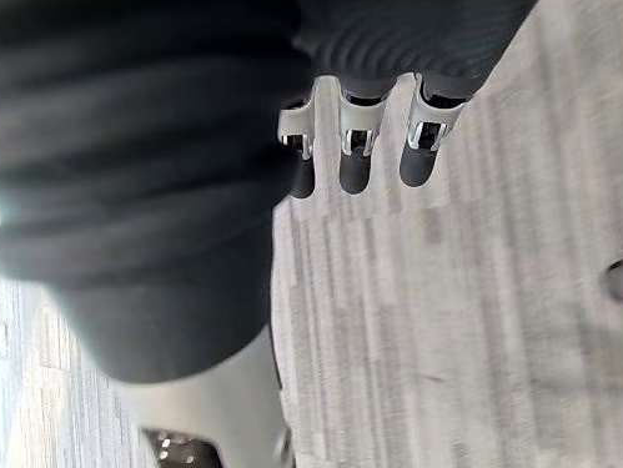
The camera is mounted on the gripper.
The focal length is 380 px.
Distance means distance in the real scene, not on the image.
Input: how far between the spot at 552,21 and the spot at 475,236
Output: 337 mm.
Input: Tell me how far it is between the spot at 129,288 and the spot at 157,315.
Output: 6 mm.
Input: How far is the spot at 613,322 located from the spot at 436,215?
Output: 289 mm.
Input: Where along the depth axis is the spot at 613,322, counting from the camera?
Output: 498 mm.
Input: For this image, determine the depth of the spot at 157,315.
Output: 55 mm.
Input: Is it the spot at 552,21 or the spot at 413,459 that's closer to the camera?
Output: The spot at 552,21.
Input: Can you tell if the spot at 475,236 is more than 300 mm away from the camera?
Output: Yes.
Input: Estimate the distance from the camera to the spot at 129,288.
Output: 52 mm.
